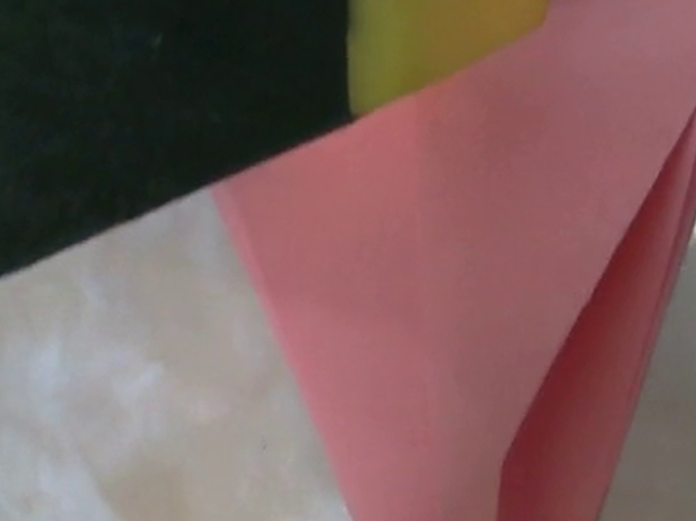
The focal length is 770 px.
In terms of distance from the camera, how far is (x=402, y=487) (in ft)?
0.352

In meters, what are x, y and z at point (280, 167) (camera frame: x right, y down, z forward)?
(-0.010, -0.014, 0.119)

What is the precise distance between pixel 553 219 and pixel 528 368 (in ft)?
0.062

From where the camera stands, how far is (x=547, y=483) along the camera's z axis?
95 mm

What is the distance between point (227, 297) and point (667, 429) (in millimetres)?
70

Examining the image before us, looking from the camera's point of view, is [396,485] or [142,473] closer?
[396,485]

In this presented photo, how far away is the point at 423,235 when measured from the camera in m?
0.105

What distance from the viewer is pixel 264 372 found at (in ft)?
0.401

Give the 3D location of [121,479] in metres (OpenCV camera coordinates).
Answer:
(-0.044, 0.043, 0.144)

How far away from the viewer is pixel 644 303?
0.088 meters

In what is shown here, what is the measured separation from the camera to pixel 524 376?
97 millimetres

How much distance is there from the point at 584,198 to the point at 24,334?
0.122m

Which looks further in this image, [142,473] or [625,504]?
[142,473]

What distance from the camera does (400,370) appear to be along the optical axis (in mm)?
108

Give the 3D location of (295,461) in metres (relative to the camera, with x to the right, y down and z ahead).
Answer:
(-0.008, 0.032, 0.119)

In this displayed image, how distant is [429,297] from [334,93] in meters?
0.053

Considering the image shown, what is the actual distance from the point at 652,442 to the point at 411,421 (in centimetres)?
3.3

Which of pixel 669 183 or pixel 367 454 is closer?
pixel 669 183

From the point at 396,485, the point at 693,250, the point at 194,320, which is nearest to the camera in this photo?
the point at 693,250

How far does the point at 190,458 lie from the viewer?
133mm

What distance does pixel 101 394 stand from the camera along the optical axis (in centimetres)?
14.7

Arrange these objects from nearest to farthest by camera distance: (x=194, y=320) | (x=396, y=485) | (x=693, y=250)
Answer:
(x=693, y=250) < (x=396, y=485) < (x=194, y=320)

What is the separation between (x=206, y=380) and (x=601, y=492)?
0.224 feet
